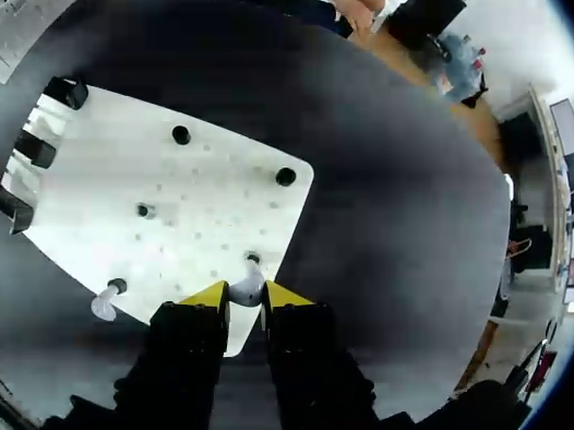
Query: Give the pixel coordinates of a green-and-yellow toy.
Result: Not in frame.
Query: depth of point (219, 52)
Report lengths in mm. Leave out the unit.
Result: 170
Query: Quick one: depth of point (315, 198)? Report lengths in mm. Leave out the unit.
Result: 176
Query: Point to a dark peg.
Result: (253, 258)
